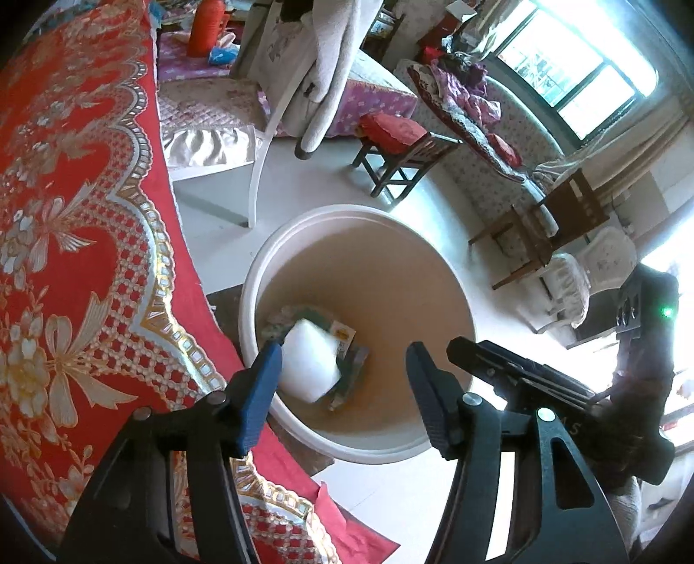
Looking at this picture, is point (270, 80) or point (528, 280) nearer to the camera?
point (270, 80)

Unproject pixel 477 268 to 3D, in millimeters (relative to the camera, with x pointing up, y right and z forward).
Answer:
(100, 865, 1571)

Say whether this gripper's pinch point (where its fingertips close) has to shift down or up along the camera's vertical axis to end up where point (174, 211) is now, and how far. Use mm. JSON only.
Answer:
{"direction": "up", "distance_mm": 93}

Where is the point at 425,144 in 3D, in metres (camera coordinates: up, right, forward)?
(0.630, 0.374, 1.054)

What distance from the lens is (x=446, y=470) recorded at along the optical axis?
3.007 feet

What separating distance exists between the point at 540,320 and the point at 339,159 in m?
1.947

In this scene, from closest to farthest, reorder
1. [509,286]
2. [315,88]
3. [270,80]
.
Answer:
[315,88], [270,80], [509,286]

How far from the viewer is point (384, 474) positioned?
2.705 ft

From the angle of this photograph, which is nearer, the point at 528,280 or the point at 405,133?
the point at 405,133

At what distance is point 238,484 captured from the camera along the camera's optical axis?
0.106 m

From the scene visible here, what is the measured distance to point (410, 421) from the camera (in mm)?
273

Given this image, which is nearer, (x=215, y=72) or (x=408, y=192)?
(x=215, y=72)

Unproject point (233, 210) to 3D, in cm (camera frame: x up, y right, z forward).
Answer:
(30.5, -45.5, 101.5)

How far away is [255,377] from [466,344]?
0.131 meters

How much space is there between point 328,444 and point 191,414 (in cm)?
14.4

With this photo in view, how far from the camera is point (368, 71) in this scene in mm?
1275

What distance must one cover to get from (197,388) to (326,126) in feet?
2.299

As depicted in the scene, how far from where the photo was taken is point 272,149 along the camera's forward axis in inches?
48.88

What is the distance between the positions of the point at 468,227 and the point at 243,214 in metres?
1.491

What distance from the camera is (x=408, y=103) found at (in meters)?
1.410

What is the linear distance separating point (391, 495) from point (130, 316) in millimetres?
1095

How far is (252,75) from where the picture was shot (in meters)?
0.692

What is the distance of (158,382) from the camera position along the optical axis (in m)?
0.111

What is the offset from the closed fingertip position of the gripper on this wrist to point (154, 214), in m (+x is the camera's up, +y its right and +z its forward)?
(0.084, -0.134, 0.021)

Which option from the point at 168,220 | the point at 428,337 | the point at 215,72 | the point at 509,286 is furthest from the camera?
the point at 509,286

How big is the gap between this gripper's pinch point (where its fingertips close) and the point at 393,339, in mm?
306

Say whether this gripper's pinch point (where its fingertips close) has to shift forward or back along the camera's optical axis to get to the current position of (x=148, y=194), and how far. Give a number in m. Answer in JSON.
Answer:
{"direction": "forward", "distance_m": 0.021}
